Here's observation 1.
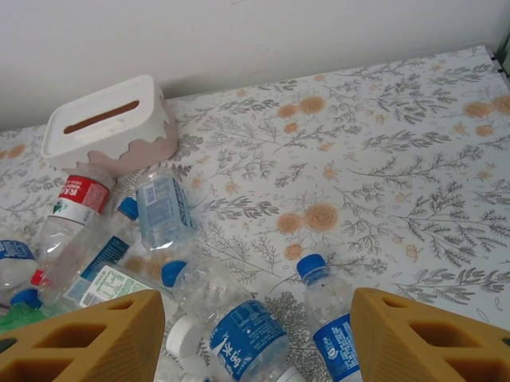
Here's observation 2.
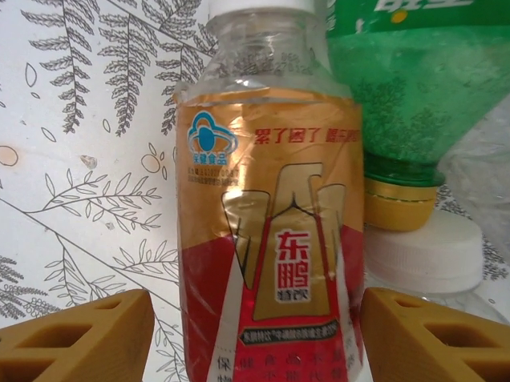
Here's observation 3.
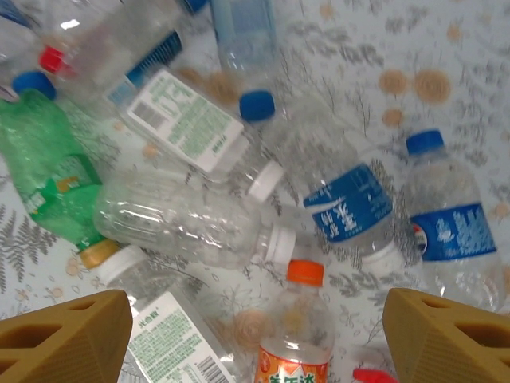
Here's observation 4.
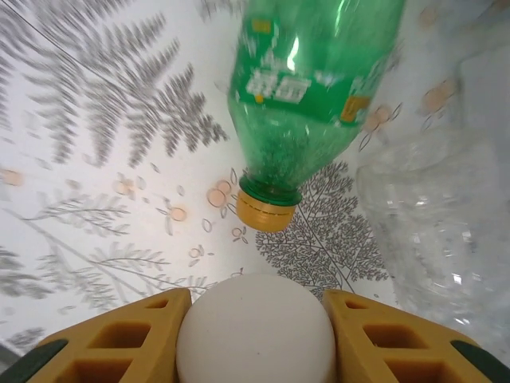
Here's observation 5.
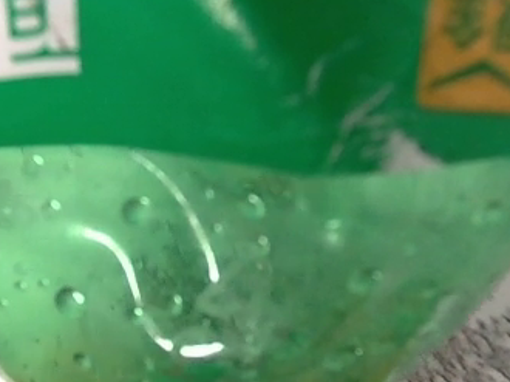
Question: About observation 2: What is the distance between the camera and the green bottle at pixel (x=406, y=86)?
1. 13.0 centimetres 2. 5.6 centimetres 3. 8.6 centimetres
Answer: 3. 8.6 centimetres

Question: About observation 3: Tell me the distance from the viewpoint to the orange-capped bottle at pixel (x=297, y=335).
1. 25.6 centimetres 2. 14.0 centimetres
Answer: 1. 25.6 centimetres

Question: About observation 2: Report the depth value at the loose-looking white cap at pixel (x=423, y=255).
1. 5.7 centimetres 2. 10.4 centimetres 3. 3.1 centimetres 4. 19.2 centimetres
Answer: 2. 10.4 centimetres

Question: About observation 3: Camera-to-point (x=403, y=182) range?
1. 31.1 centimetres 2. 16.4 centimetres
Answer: 1. 31.1 centimetres

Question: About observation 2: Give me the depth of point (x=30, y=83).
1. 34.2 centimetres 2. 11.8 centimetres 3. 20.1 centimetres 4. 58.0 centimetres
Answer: 2. 11.8 centimetres

